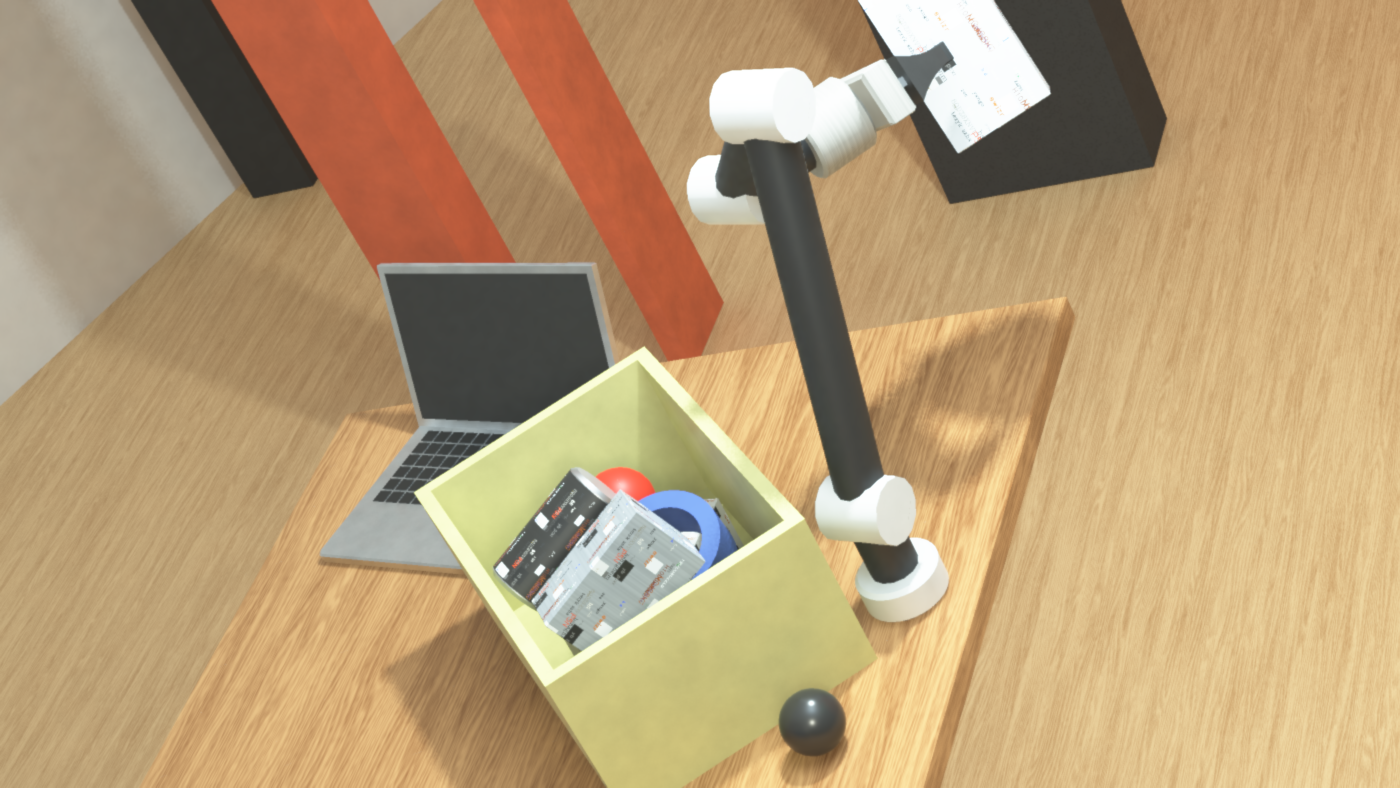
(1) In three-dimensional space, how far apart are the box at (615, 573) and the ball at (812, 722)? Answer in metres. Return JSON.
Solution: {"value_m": 0.2}
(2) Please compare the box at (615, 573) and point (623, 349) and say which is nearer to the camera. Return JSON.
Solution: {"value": "box at (615, 573)"}
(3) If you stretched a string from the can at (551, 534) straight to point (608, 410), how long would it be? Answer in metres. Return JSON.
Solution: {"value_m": 0.2}
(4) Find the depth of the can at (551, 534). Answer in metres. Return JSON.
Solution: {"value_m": 2.5}
